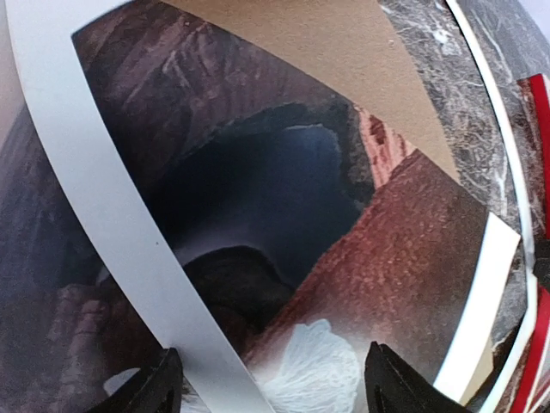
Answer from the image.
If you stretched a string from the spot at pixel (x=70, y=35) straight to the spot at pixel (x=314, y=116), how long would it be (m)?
0.105 metres

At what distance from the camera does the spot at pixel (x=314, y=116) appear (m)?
0.116 metres

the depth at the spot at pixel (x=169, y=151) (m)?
0.097 metres

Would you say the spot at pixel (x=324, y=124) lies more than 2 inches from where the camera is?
yep

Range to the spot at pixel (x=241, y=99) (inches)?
4.2 inches

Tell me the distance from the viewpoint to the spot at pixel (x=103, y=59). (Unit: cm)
8.8 centimetres

